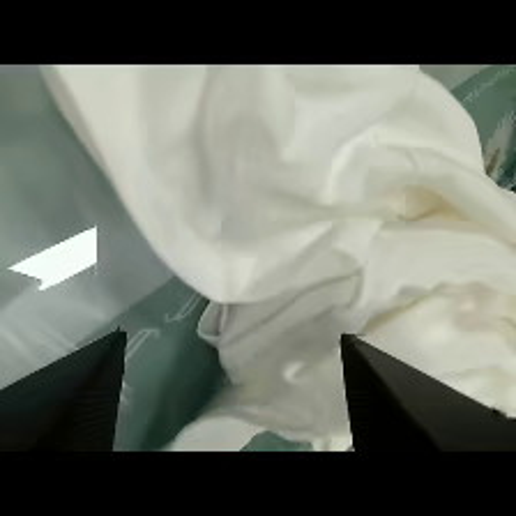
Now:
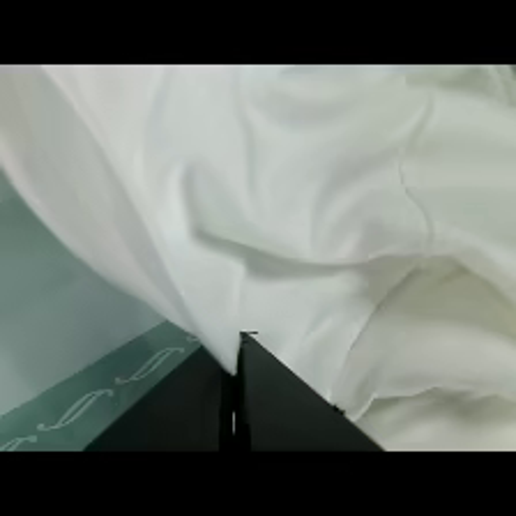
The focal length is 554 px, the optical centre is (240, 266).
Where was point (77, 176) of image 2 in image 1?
[120, 98]
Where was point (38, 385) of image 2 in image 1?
[36, 356]
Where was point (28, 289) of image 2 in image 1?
[51, 226]
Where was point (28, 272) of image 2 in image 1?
[55, 206]
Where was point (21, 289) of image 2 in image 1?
[45, 225]
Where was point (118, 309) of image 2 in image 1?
[124, 266]
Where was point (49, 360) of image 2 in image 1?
[53, 323]
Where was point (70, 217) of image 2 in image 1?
[107, 144]
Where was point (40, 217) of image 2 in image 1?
[80, 138]
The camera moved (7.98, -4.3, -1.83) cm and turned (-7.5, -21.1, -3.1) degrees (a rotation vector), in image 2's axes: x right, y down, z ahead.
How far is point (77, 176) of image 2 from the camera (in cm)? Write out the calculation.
Same point in image 1: (120, 98)
Lens distortion: small
Corrected for the turn = (120, 98) rotated by (7.5, 21.1, 3.1) degrees = (338, 15)
Parallax in x = 338 - 77 = 261 px
Pixels from centre = 338 - 240 = 98 px
Depth = (focal length * move right - pixels from centre * move ahead) / parallax = (554 * 7.98 - 98 * (-1.83)) / 261 = (4420.92 - (-179.34)) / 261 = 4600.26 / 261 = 17.6 cm
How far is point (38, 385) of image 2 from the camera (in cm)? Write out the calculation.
Same point in image 1: (36, 356)
Lens distortion: small
Corrected for the turn = (36, 356) rotated by (7.5, 21.1, 3.1) degrees = (247, 274)
Parallax in x = 247 - 38 = 209 px
Pixels from centre = 247 - 240 = 7 px
Depth = (focal length * move right - pixels from centre * move ahead) / parallax = (554 * 7.98 - 7 * (-1.83)) / 209 = (4420.92 - (-12.81)) / 209 = 4433.73 / 209 = 21.2 cm
